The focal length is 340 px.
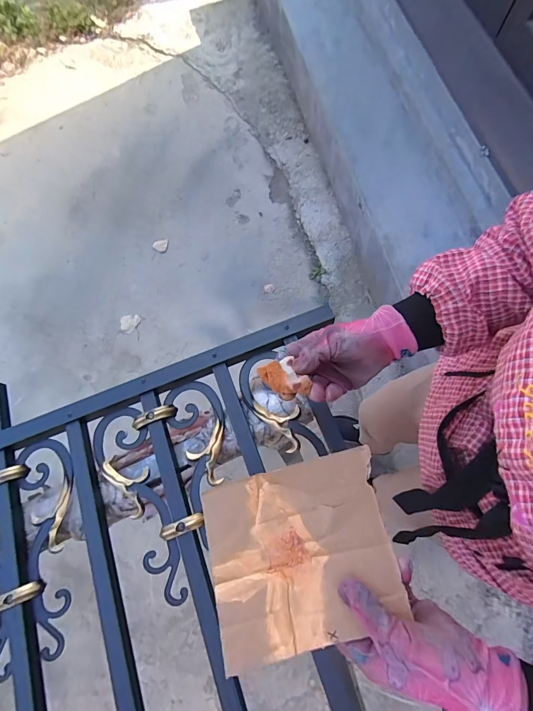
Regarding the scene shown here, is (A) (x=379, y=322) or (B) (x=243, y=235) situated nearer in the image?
(A) (x=379, y=322)

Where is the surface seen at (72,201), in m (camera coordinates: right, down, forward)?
(-0.922, -0.732, 1.621)

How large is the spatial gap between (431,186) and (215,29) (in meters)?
1.609

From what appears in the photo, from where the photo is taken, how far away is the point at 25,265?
1.560 metres

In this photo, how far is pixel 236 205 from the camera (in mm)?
1586

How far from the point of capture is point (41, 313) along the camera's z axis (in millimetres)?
1477

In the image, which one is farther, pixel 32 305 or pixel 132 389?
pixel 32 305

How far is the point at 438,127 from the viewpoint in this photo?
1266 mm

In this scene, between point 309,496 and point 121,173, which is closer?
point 309,496

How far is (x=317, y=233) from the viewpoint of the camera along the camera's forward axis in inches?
59.68

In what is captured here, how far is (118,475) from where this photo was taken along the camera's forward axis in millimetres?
562

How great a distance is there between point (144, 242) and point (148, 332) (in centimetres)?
43.3

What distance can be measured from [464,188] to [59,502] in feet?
4.785

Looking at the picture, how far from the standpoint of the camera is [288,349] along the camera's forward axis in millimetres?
394

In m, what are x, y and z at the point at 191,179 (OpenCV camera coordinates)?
(-0.356, -0.837, 1.628)

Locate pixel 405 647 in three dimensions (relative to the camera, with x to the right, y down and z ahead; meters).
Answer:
(0.100, 0.210, 0.245)

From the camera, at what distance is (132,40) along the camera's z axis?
1.908 m

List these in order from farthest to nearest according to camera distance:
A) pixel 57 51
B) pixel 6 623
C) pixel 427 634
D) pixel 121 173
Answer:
pixel 57 51
pixel 121 173
pixel 6 623
pixel 427 634

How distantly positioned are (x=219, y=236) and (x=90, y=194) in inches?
26.53

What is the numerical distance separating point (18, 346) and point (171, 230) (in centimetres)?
81.5

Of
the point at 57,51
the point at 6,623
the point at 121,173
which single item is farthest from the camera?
the point at 57,51

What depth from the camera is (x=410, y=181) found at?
4.251ft

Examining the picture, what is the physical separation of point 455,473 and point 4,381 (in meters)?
1.624
